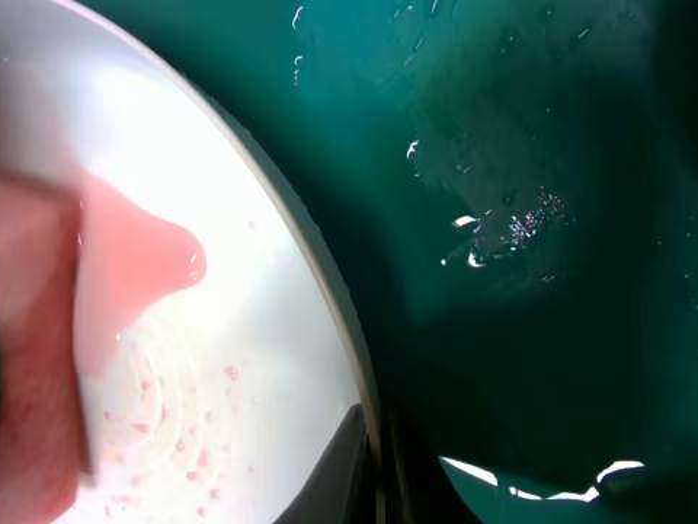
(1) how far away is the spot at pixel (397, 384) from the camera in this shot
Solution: 99 millimeters
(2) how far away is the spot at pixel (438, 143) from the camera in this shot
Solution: 85 millimeters
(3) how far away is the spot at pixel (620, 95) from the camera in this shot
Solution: 71 millimeters
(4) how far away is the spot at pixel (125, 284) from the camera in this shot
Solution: 120 millimeters
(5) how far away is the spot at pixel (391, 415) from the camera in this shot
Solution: 85 millimeters
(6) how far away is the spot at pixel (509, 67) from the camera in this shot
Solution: 77 millimeters
